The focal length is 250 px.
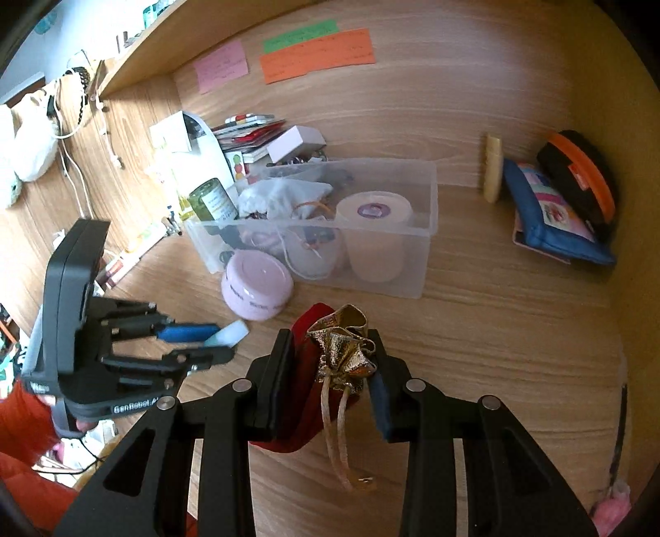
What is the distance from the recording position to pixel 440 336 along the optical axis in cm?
18.1

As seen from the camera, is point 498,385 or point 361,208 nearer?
point 498,385

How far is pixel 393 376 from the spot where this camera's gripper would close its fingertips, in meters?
0.051

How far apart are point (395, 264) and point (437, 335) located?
0.065 meters

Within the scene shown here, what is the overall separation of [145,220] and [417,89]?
0.583 m

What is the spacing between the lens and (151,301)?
0.286 m

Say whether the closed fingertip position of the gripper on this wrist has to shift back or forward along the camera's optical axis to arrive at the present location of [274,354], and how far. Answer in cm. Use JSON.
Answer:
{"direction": "back", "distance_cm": 3.4}

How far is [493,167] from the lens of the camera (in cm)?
27.1

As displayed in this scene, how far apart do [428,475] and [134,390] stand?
0.163 m

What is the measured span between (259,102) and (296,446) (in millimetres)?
521

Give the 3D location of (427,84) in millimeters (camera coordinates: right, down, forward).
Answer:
(147, -279, 276)

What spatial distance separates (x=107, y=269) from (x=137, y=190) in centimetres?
18.3

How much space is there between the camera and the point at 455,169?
0.349 m

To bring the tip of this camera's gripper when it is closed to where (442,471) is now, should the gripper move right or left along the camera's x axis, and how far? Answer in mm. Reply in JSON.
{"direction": "right", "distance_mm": 25}

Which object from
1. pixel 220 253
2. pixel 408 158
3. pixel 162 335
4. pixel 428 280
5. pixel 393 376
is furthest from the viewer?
pixel 408 158

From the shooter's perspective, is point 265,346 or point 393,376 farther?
point 265,346

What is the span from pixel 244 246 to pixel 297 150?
0.716 feet

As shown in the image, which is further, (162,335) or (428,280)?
(428,280)

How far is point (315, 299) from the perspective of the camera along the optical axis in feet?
0.780

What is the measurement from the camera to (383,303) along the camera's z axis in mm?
218

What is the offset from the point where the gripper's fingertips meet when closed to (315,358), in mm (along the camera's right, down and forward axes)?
(-6, -2, -27)

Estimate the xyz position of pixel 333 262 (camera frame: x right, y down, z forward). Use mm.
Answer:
(5, -11, 219)

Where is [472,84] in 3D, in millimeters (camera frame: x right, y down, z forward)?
(208, -271, 243)

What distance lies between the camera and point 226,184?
15.78 inches

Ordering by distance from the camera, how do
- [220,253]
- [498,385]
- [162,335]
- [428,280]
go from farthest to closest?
[220,253] > [428,280] > [162,335] > [498,385]

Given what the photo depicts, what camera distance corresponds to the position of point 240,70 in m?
0.355

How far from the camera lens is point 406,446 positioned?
125mm
